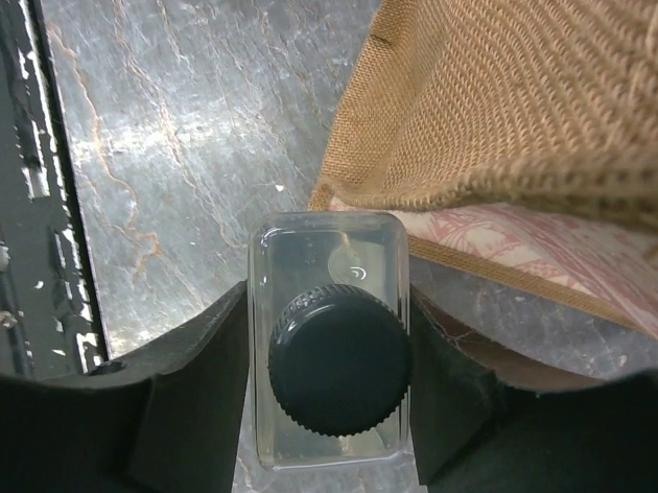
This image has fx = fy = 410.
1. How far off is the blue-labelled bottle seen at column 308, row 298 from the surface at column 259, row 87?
This image doesn't seem to have a blue-labelled bottle in it.
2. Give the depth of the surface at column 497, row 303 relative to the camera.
It's about 11.6 inches away.
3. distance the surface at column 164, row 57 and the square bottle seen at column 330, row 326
The distance is about 9.1 inches.
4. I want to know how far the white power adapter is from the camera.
I can't spot any white power adapter.
